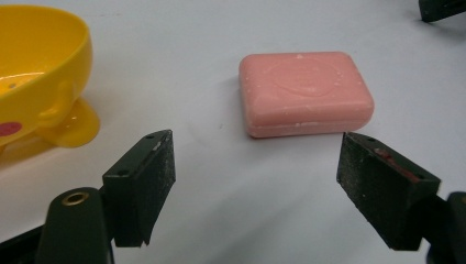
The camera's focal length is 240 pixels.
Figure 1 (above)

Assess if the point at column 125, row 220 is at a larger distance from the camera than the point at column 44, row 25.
no

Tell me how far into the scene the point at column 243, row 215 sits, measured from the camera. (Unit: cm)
13

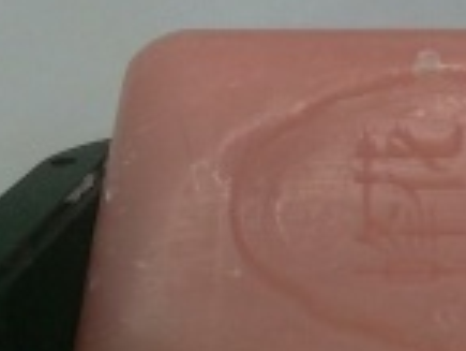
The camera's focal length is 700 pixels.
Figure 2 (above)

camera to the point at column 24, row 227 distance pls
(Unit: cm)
7

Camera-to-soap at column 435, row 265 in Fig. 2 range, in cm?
6

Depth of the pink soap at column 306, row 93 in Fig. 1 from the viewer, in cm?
14

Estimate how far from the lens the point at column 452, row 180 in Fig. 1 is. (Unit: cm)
15

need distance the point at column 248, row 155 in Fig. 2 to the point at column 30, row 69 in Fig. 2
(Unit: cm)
8

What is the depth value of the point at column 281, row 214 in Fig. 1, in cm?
13

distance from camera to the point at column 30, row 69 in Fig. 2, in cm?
14

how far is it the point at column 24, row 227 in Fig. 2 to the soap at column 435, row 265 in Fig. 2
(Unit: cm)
4

